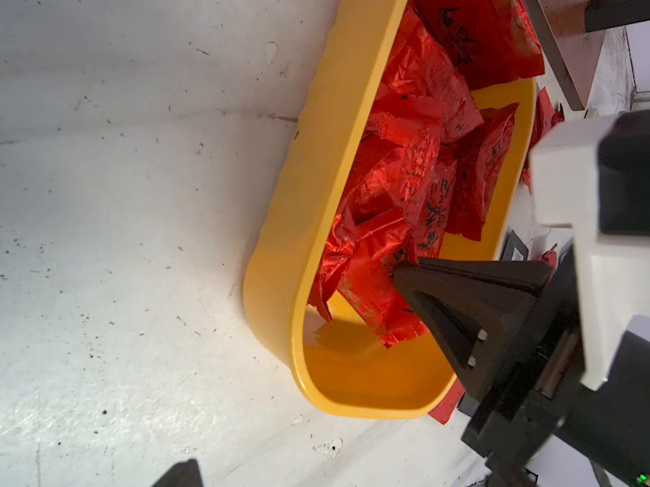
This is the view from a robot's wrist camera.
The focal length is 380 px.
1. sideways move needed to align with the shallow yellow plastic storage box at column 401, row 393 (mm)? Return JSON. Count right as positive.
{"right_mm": 33}
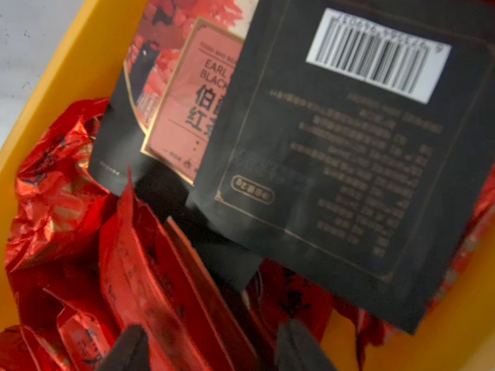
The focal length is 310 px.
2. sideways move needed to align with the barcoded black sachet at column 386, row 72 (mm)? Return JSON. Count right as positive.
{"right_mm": 48}
